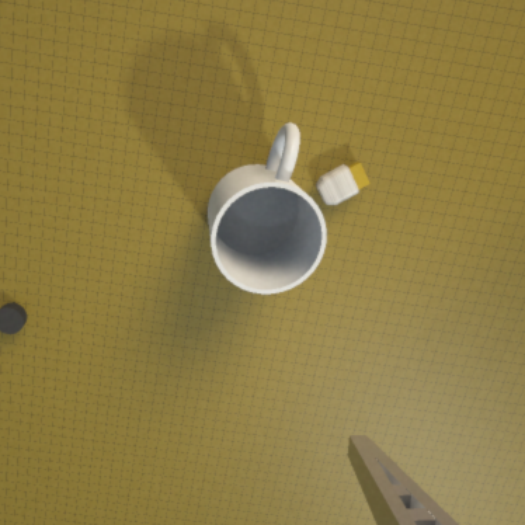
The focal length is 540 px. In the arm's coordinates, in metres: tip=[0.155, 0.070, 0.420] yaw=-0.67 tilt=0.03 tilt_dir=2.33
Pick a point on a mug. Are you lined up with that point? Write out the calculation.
Mug: pixel (266, 222)
Going straight down, the gripper lands at: (179, 178)
Gap right in the image ≈ 0.070 m
Gap up in the image ≈ -0.037 m
Image right, in the arm's axes = (cos(yaw), sin(yaw)) = (cos(-0.67), sin(-0.67)) = (0.784, -0.621)
Image up, in the arm's axes = (-sin(yaw), cos(yaw)) = (0.621, 0.784)
Move = gap right × image right + gap up × image up = 0.070 × (0.784, -0.621) + (-0.037) × (0.621, 0.784) = (0.032, -0.072) m
Goal = tip + move = (0.155, 0.070) + (0.032, -0.072) = (0.187, -0.002) m
Distance to move = √(0.032² + (-0.072)²) = 0.079 m
Lined up (within 0.02 m)? 0.079 ≥ 0.02, so no
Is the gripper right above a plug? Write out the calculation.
Plug: pixel (341, 183)
Going straight down, the gripper lands at: (179, 178)
Gap right in the image ≈ 0.128 m
Gap up in the image ≈ -0.005 m
Image right, in the arm's axes = (cos(yaw), sin(yaw)) = (cos(-0.67), sin(-0.67)) = (0.784, -0.621)
Image up, in the arm's axes = (-sin(yaw), cos(yaw)) = (0.621, 0.784)
Move = gap right × image right + gap up × image up = 0.128 × (0.784, -0.621) + (-0.005) × (0.621, 0.784) = (0.097, -0.083) m
Goal = tip + move = (0.155, 0.070) + (0.097, -0.083) = (0.252, -0.013) m
Distance to move = √(0.097² + (-0.083)²) = 0.128 m
Lined up (within 0.02 m)? 0.128 ≥ 0.02, so no
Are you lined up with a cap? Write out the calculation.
Cap: pixel (10, 317)
Going straight down, the gripper lands at: (179, 178)
Gap right in the image ≈ -0.151 m
Gap up in the image ≈ -0.114 m
Image right, in the arm's axes = (cos(yaw), sin(yaw)) = (cos(-0.67), sin(-0.67)) = (0.784, -0.621)
Image up, in the arm's axes = (-sin(yaw), cos(yaw)) = (0.621, 0.784)
Move = gap right × image right + gap up × image up = -0.151 × (0.784, -0.621) + (-0.114) × (0.621, 0.784) = (-0.189, 0.004) m
Goal = tip + move = (0.155, 0.070) + (-0.189, 0.004) = (-0.034, 0.074) m
Distance to move = √((-0.189)² + 0.004²) = 0.189 m
Lined up (within 0.02 m)? 0.189 ≥ 0.02, so no
